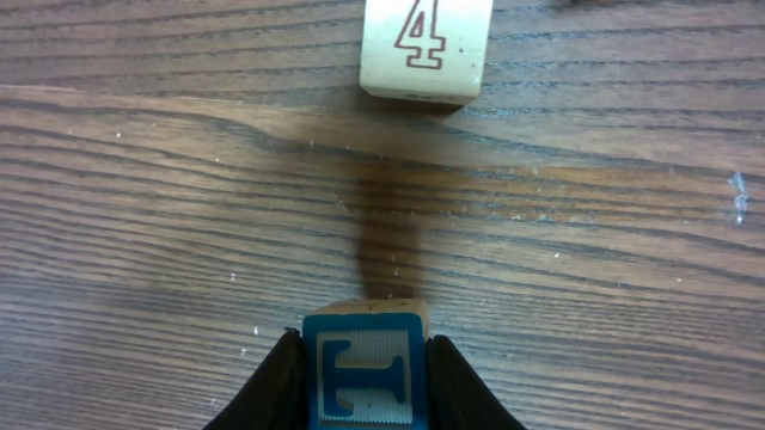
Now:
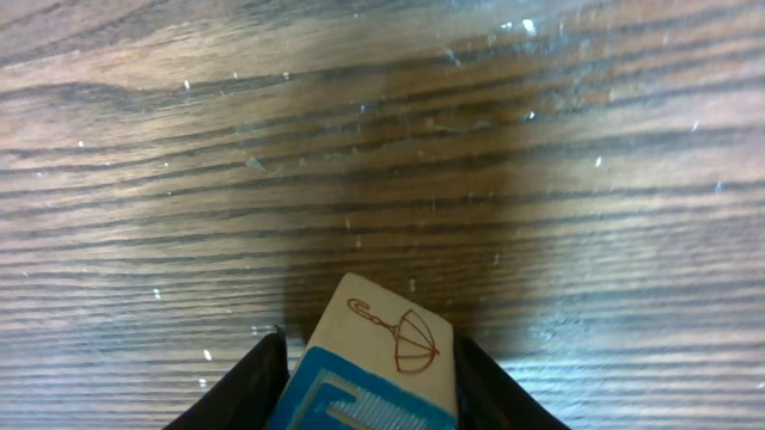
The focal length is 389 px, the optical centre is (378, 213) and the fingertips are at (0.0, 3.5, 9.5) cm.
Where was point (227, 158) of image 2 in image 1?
[323, 196]
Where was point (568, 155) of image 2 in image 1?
[540, 247]
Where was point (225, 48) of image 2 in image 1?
[346, 128]
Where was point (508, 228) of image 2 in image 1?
[495, 283]
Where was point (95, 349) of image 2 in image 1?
[162, 309]
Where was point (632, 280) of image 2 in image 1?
[562, 331]
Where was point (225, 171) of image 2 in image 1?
[318, 204]
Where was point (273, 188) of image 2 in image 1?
[348, 223]
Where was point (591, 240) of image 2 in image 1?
[542, 301]
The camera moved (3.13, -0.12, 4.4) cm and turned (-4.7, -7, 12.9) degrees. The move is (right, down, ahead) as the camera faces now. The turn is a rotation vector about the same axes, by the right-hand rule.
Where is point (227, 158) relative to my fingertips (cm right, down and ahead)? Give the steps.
Match in image 1: (323, 196)
Lens distortion: small
Without the rotation = (323, 196) rotated by (4.7, 7, -12.9) degrees = (364, 172)
Disparity in x = 364 - 227 = 137 px
Pixels from centre = 364 - 378 = -14 px
Depth = (focal length * move right - pixels from centre * move ahead) / disparity = (389 * 3.13 - (-14) * 4.4) / 137 = (1217.57 - (-61.6)) / 137 = 1279.17 / 137 = 9.3 cm
Right of the camera = (x - centre x) * depth / focal length = (227 - 378) * 9.3 / 389 = -3.6 cm
Down from the camera = (y - centre y) * depth / focal length = (158 - 213) * 9.3 / 389 = -1.3 cm
From the fingertips = (right, down, depth) - fingertips = (-3.6, -1.3, 9.3) - (0.0, 3.5, 9.5) = (-3.6, -4.8, -0.2) cm
Between the fingers? no
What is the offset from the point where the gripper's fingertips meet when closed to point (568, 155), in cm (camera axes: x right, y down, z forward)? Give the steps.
Match in image 1: (540, 247)
Lens distortion: small
Without the rotation = (540, 247) rotated by (4.7, 7, -12.9) degrees = (599, 172)
Disparity in x = 599 - 568 = 31 px
Pixels from centre = 599 - 378 = 221 px
Depth = (focal length * move right - pixels from centre * move ahead) / disparity = (389 * 3.13 - 221 * 4.4) / 31 = (1217.57 - 972.4) / 31 = 245.17 / 31 = 7.9 cm
Right of the camera = (x - centre x) * depth / focal length = (568 - 378) * 7.9 / 389 = 3.9 cm
Down from the camera = (y - centre y) * depth / focal length = (155 - 213) * 7.9 / 389 = -1.2 cm
From the fingertips = (right, down, depth) - fingertips = (3.9, -1.2, 7.9) - (0.0, 3.5, 9.5) = (3.9, -4.7, -1.6) cm
Between the fingers? no
